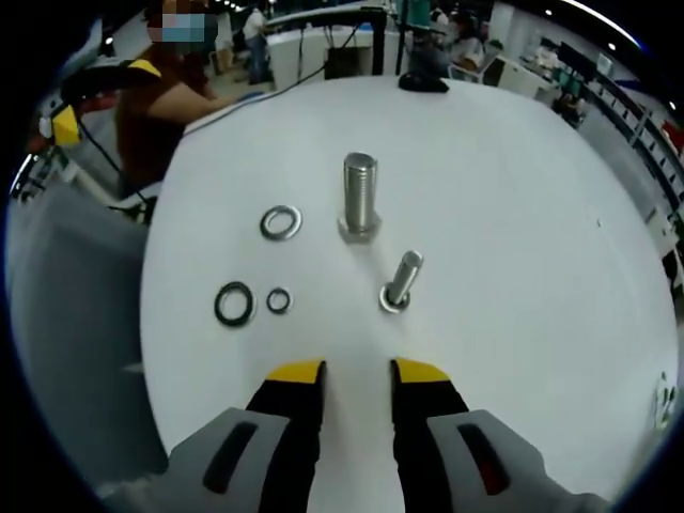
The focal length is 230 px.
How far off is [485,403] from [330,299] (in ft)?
0.43

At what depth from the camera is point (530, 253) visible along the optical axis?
16.3cm

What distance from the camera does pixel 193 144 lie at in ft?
0.88

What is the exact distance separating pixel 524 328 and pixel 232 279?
23.1 cm

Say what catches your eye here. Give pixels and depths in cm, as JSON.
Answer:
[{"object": "small bolt", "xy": [403, 280], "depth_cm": 11.0}]

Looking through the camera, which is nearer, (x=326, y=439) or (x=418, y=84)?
(x=326, y=439)

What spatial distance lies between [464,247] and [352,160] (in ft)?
0.37

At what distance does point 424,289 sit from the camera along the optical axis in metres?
0.15

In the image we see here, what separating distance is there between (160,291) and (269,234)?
0.12 metres

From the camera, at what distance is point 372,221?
0.16 meters

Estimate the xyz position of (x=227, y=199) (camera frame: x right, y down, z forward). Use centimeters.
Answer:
(-12.3, -6.2, 19.8)

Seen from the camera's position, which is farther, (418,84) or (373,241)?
(418,84)

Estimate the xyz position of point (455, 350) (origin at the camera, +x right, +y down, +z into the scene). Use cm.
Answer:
(7.0, 5.9, 13.1)

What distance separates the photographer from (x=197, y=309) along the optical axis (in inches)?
5.74

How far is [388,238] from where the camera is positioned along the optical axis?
0.563 feet

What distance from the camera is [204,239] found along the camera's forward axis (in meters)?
0.18

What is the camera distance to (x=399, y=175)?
20.6 cm

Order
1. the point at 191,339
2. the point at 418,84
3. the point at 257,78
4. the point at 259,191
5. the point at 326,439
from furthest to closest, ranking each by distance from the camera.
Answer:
the point at 257,78, the point at 418,84, the point at 259,191, the point at 191,339, the point at 326,439
